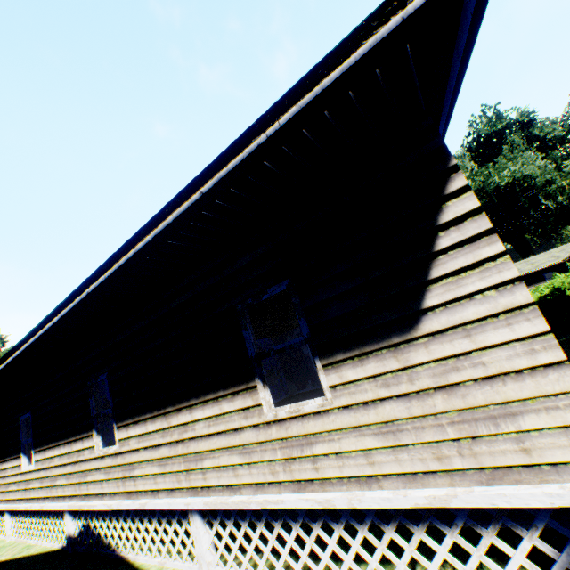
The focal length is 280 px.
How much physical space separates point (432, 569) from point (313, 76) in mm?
4455

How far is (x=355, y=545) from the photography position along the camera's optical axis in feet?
10.2

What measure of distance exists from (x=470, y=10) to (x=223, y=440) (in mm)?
5261

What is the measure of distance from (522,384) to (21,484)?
12993mm

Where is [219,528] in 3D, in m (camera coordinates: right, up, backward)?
(-0.98, -3.64, -4.26)

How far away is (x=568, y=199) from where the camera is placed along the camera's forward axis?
5169cm

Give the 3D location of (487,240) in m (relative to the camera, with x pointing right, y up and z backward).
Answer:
(1.81, 0.40, -2.54)

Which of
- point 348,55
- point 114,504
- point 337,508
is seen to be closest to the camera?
point 348,55

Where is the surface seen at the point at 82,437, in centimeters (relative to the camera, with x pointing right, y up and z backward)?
(-474, -357, -666)

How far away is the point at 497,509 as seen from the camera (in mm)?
2479

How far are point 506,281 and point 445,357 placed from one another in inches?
33.0

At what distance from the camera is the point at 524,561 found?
7.75ft

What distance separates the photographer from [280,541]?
4484 mm

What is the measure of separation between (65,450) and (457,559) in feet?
27.9

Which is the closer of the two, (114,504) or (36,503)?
(114,504)

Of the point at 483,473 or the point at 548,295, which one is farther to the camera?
the point at 548,295

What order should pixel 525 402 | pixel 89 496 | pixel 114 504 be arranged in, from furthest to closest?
pixel 89 496, pixel 114 504, pixel 525 402

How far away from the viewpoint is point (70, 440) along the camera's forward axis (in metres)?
7.00

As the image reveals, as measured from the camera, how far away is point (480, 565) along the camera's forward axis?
2.71m

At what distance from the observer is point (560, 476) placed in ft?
7.22

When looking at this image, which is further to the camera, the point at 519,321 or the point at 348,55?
the point at 519,321

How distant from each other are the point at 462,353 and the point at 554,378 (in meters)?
0.63

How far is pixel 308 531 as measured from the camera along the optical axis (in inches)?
175
